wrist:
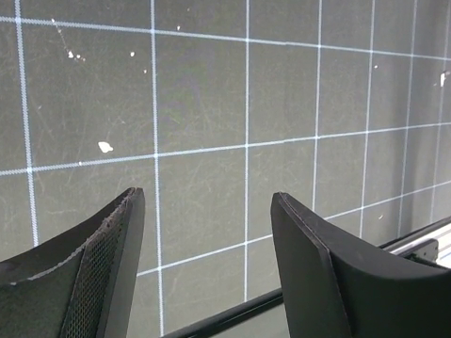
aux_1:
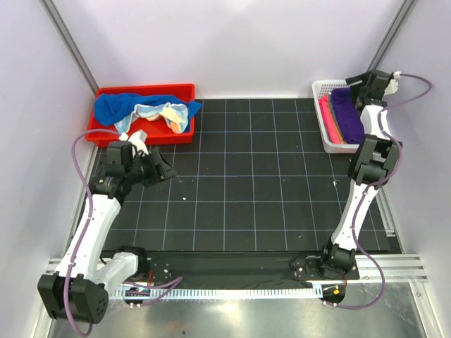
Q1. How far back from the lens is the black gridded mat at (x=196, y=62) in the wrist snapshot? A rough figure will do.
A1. 34 cm

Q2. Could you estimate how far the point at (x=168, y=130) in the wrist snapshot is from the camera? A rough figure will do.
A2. 34 cm

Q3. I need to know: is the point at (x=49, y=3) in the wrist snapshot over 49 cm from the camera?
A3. No

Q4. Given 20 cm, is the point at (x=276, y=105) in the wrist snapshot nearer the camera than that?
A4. No

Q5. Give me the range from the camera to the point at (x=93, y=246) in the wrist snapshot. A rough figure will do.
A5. 9 cm

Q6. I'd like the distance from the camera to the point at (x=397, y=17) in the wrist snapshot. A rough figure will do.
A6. 52 cm

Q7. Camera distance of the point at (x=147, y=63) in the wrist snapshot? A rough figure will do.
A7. 31 cm

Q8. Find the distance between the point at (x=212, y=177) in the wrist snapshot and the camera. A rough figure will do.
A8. 37 cm

